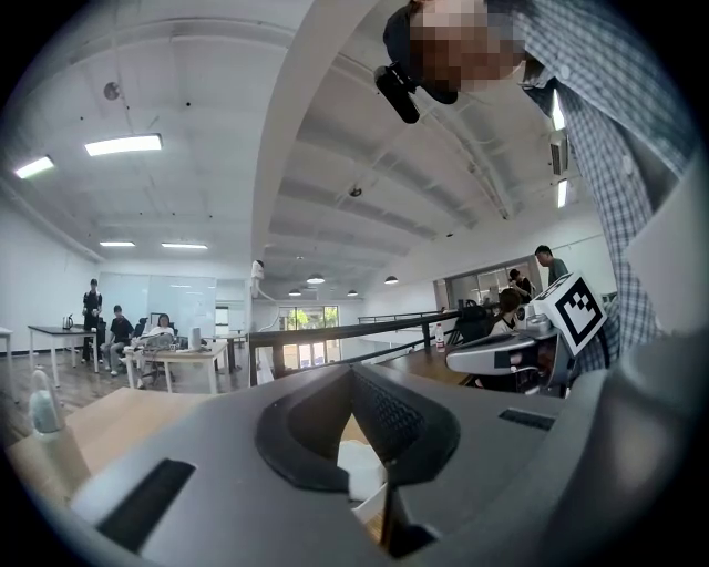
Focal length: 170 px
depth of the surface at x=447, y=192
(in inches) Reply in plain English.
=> The surface at x=447, y=192 sits 125.1 in from the camera.
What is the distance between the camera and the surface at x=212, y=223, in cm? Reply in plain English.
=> The camera is separated from the surface at x=212, y=223 by 346.0 cm.
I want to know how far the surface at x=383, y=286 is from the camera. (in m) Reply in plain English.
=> In camera coordinates, the surface at x=383, y=286 has a depth of 6.691 m.
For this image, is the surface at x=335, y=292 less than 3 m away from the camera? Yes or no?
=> no
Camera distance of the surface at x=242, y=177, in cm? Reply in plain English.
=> The camera sees the surface at x=242, y=177 at a depth of 242.0 cm.
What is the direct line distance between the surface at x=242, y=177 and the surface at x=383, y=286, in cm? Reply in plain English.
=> The surface at x=383, y=286 lies at a distance from the surface at x=242, y=177 of about 576.0 cm.
